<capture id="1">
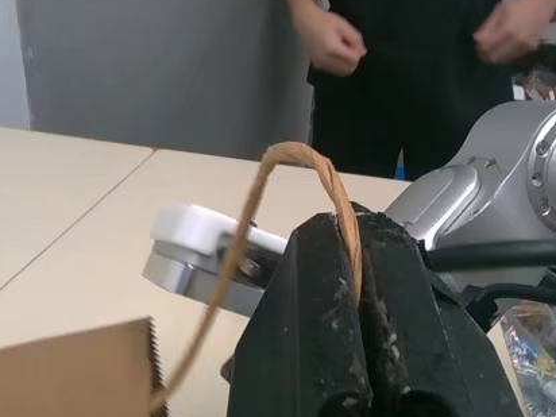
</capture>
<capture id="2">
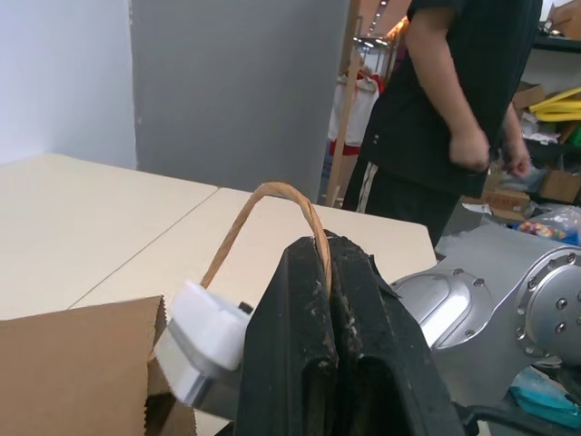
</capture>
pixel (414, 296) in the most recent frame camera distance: 7.2 inches
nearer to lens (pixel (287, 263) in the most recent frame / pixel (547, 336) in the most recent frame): pixel (287, 263) in the most recent frame
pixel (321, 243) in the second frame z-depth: 3.1 inches
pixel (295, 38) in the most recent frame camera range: 34.6 inches
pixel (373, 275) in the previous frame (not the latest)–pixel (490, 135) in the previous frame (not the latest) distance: 7.0 inches
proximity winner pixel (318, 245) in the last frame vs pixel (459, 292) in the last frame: pixel (318, 245) in the last frame
